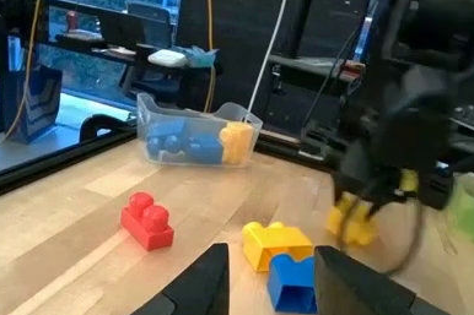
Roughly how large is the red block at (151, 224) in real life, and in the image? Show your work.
Real span: about 6.5 cm
Endpoints: (129, 203), (171, 244)
Apparent span = sqrt((171 - 129)^2 + (244 - 203)^2) = 59 px
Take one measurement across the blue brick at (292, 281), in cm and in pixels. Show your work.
Real span: about 5.1 cm
Endpoints: (292, 258), (292, 311)
Apparent span = 311 - 258 = 53 px
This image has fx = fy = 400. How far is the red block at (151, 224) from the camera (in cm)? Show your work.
Depth = focal length * real span / apparent span = 400 * 6.5 / 59 = 44.1 cm
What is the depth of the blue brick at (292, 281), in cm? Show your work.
Depth = focal length * real span / apparent span = 400 * 5.1 / 53 = 38.5 cm
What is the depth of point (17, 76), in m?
2.656
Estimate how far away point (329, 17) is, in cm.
272.2
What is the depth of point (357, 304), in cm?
7.6
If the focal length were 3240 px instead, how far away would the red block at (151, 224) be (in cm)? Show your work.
Depth = focal length * real span / apparent span = 3240 * 6.5 / 59 = 356.9 cm
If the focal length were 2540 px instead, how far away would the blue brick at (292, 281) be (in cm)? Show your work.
Depth = focal length * real span / apparent span = 2540 * 5.1 / 53 = 244.4 cm
